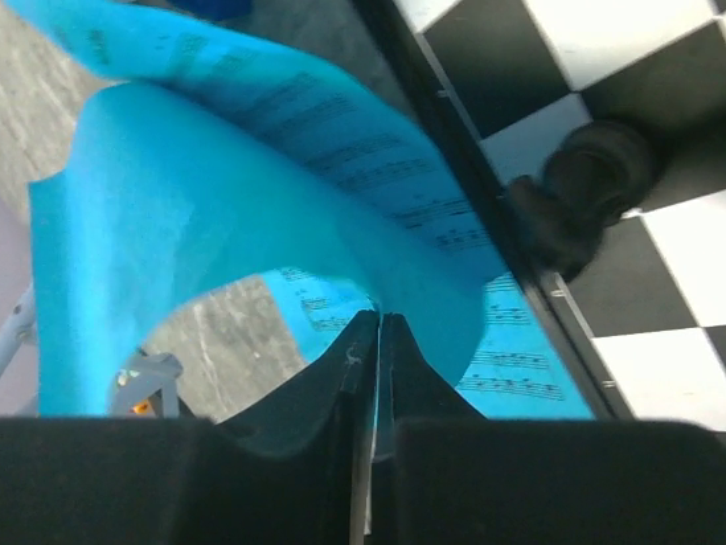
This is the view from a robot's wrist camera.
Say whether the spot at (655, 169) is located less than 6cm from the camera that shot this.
No.
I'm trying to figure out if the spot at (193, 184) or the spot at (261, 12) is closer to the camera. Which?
The spot at (193, 184).
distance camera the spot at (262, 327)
Approximately 42.1cm.
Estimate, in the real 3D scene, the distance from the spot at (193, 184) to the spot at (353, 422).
Approximately 9.2cm.
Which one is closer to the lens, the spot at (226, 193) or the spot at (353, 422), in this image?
The spot at (353, 422).
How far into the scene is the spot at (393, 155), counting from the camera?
Approximately 18.6cm.
